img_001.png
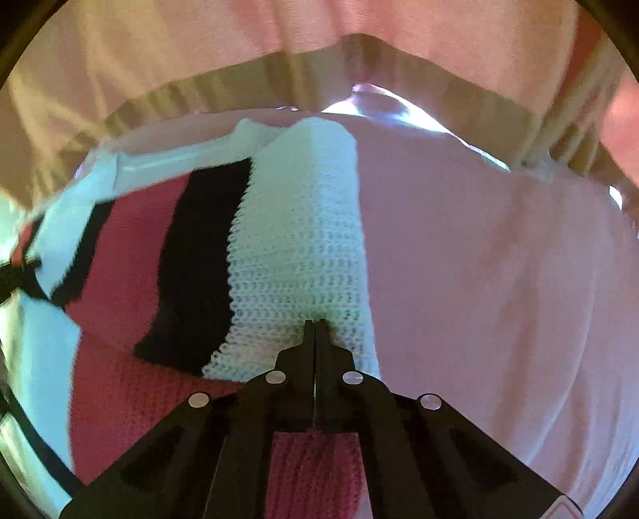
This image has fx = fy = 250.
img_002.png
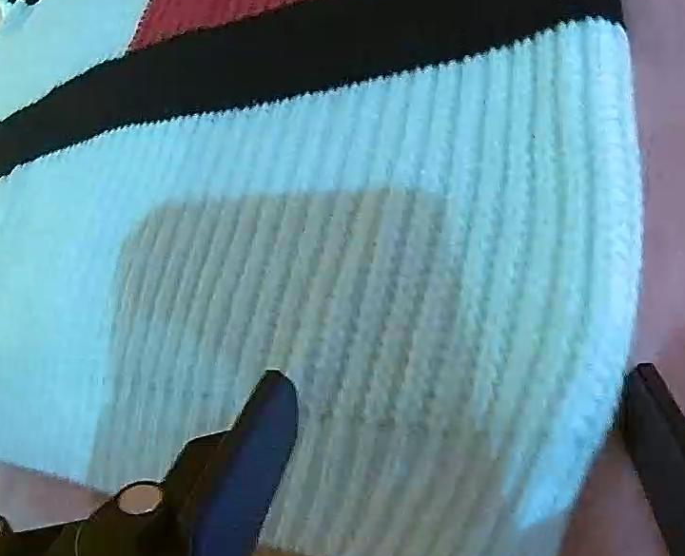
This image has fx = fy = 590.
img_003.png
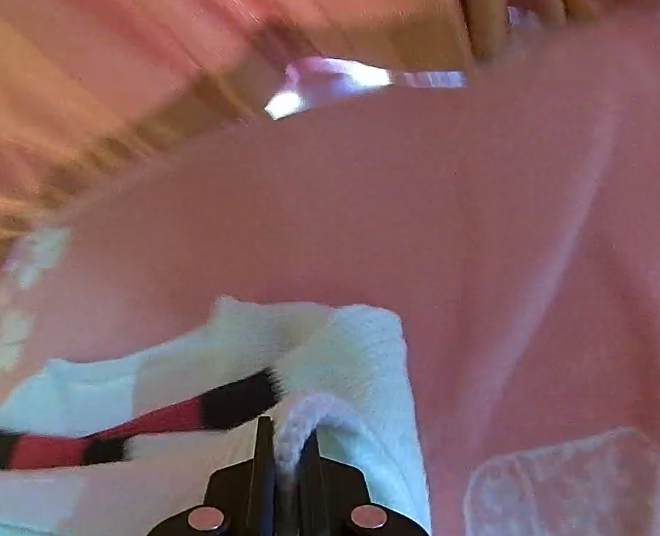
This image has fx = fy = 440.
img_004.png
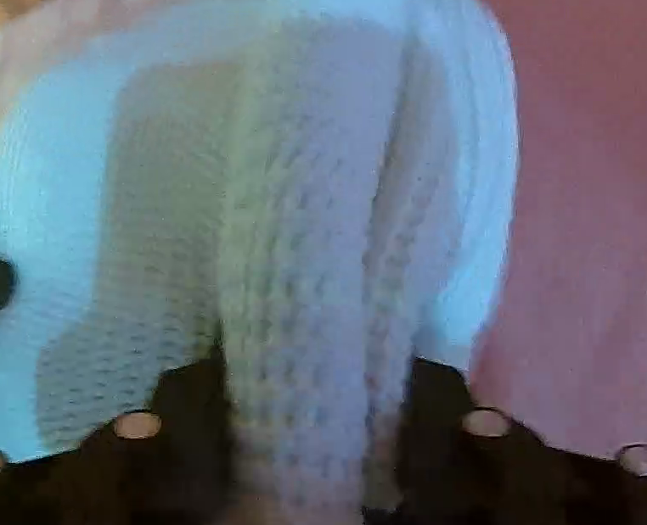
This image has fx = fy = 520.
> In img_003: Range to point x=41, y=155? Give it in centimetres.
45.4 cm.
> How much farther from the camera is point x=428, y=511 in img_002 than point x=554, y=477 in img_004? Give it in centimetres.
2.8 cm.
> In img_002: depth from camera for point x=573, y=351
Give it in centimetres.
8.8 cm.
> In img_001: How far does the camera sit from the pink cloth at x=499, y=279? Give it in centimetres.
14.6 cm.
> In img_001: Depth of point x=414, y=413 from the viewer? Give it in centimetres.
6.3 cm.
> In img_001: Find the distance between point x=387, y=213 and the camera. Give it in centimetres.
16.8 cm.
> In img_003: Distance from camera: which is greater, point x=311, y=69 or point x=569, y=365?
Point x=311, y=69.
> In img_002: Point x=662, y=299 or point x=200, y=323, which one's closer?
Point x=662, y=299.
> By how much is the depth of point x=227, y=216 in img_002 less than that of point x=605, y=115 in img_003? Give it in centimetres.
14.0 cm.
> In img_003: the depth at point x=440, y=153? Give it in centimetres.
31.4 cm.
